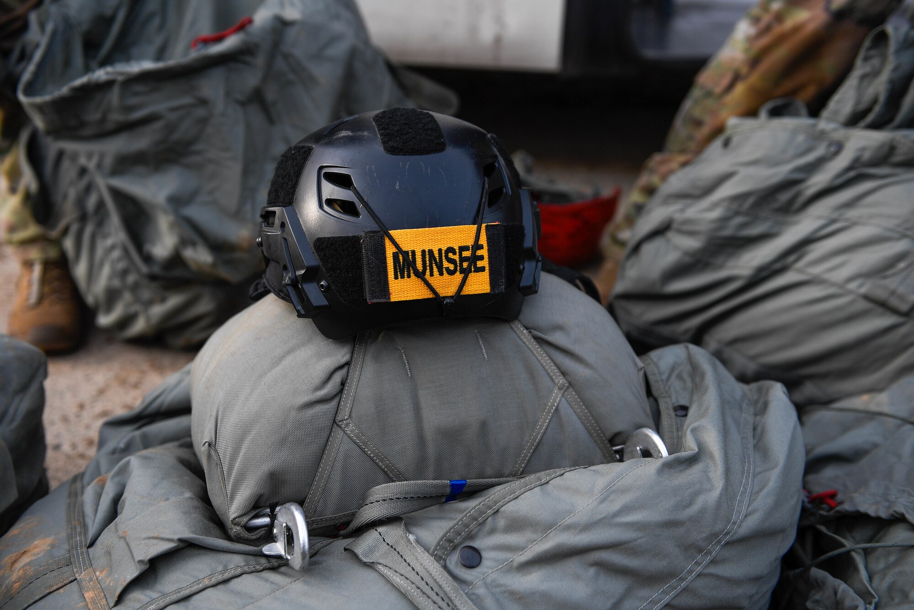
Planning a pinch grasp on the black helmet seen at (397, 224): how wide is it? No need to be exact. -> 223 millimeters
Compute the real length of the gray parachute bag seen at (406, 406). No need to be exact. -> 368 millimeters
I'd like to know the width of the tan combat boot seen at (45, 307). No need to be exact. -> 104 millimeters
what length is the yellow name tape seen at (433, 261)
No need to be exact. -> 111 millimeters
